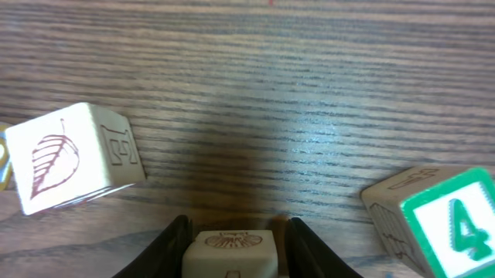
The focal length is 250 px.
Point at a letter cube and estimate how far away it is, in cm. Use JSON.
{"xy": [227, 254], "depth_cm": 7.5}
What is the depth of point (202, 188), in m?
0.109
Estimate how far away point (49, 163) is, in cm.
8.1
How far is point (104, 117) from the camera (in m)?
0.092
